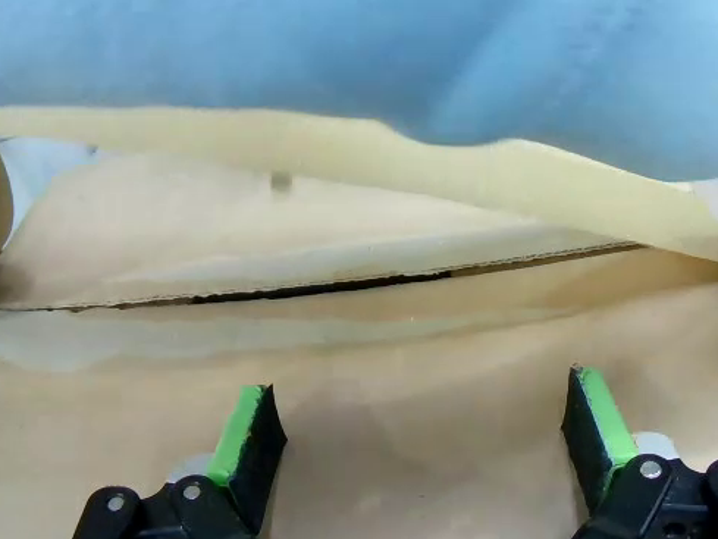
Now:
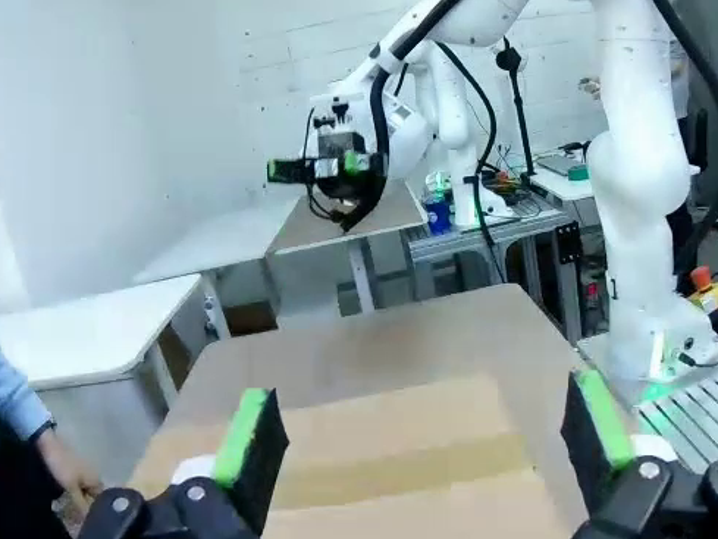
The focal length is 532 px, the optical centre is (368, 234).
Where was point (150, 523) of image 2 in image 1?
on the gripper
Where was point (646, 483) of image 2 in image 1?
on the gripper
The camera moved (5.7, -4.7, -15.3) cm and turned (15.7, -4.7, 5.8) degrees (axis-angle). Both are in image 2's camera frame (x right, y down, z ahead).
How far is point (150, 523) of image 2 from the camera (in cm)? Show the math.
In image 1: it moves with the camera, so can't triangulate
Depth by eye: about 8.5 cm
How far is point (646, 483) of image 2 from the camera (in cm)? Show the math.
In image 1: it moves with the camera, so can't triangulate
Depth by eye: about 8.2 cm
